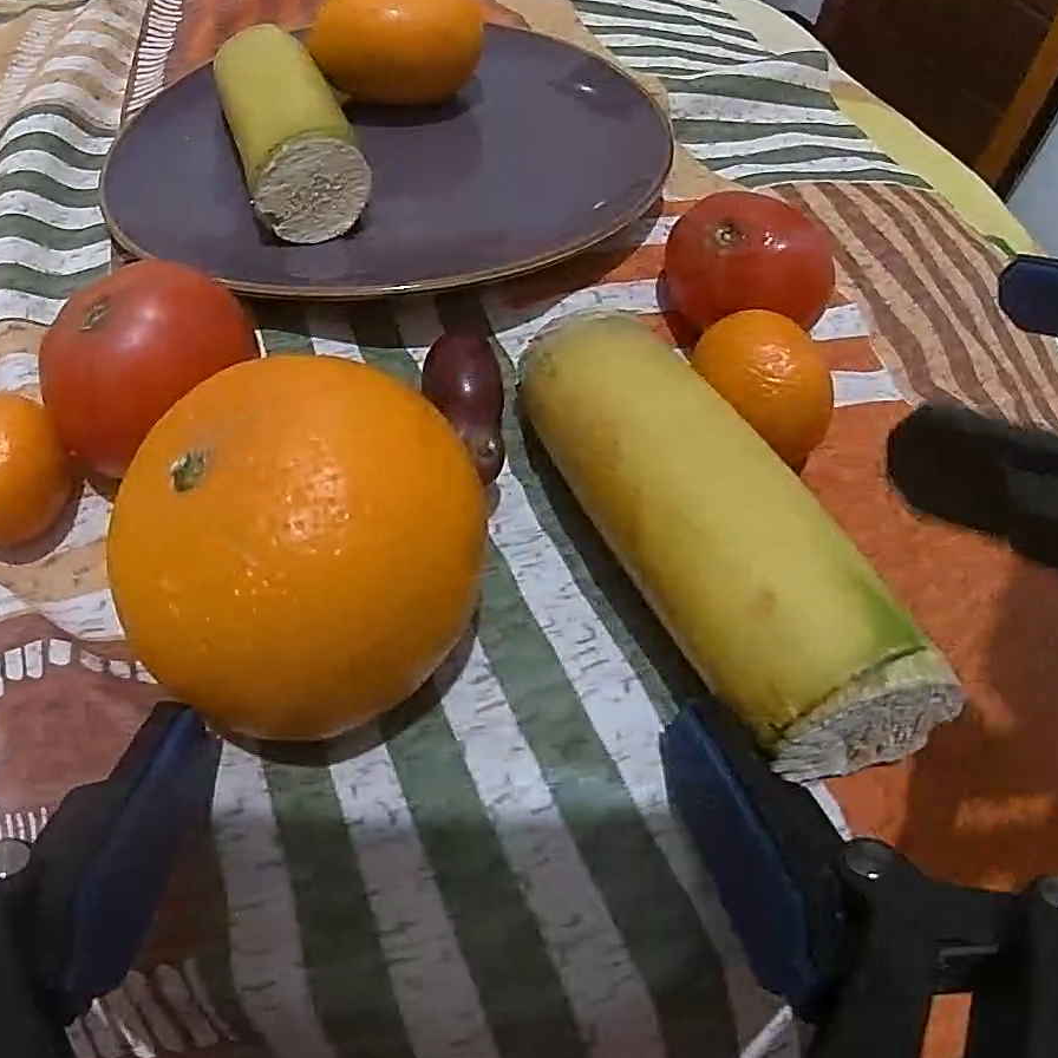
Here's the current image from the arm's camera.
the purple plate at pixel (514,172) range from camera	22.1 centimetres
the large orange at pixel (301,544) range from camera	10.0 centimetres
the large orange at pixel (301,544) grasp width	6.1 centimetres
